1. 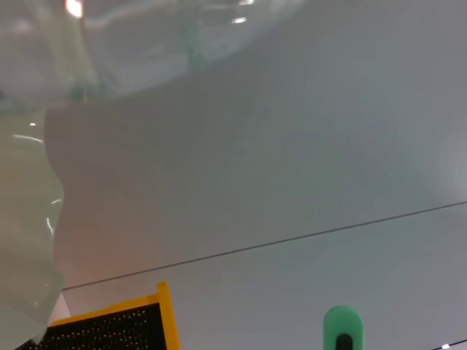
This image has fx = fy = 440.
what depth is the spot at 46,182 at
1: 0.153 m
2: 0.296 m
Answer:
2
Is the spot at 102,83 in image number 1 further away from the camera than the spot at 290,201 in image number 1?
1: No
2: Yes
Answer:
1
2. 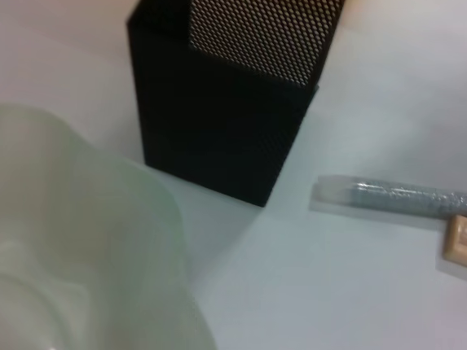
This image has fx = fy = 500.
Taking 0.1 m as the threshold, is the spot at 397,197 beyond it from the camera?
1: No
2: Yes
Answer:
2
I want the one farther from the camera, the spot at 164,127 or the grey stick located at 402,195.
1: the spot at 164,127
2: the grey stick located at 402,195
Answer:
2
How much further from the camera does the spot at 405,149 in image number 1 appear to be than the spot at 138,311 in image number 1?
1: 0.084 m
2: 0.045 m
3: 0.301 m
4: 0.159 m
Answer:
3
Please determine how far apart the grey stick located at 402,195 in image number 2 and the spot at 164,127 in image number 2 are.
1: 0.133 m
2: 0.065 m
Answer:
1
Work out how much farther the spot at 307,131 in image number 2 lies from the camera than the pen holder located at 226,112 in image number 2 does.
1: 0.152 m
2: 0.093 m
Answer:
2
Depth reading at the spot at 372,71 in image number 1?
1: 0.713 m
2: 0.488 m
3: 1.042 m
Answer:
2
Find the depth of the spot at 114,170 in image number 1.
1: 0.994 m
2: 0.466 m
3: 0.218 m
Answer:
2
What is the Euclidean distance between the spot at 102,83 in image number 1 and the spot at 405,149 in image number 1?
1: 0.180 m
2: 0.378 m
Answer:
2
